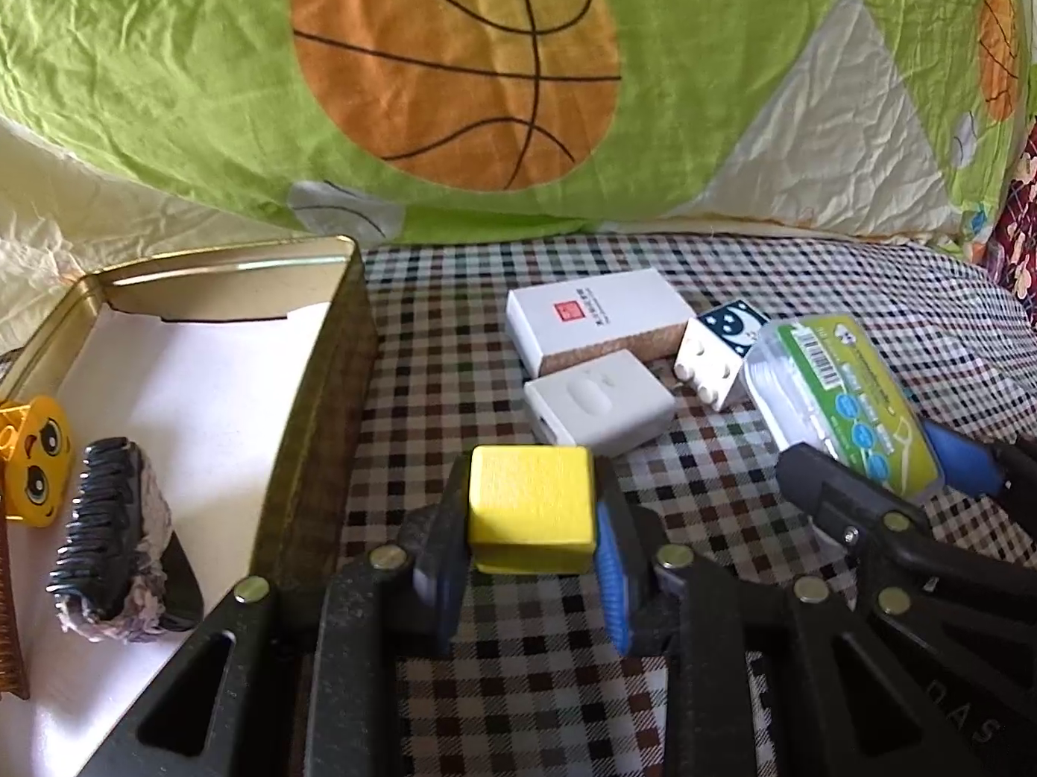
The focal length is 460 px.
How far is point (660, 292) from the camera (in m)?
0.20
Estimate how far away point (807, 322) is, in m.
0.13
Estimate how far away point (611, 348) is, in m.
0.18
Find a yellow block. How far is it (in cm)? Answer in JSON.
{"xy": [529, 493], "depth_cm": 9.8}
